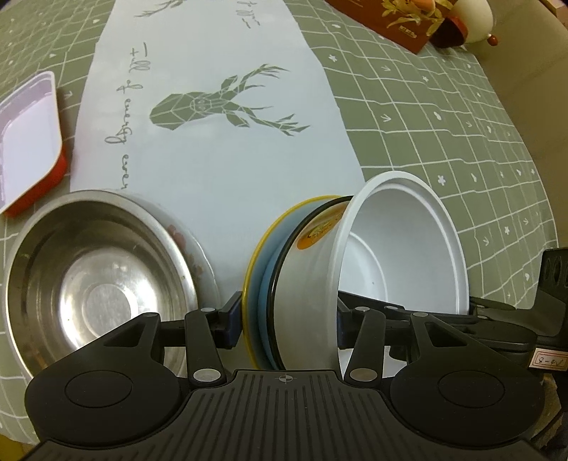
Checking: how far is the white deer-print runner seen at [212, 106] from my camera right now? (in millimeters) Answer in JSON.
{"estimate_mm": 241}
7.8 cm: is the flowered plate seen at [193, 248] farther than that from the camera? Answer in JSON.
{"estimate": true}
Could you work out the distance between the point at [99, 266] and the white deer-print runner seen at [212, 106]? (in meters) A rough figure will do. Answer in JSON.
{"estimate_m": 0.19}
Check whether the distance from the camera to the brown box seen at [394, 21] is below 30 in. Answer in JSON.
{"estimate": true}
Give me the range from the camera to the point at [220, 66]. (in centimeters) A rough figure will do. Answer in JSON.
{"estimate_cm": 26}
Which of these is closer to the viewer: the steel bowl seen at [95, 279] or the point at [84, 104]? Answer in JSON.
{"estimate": "steel bowl seen at [95, 279]"}
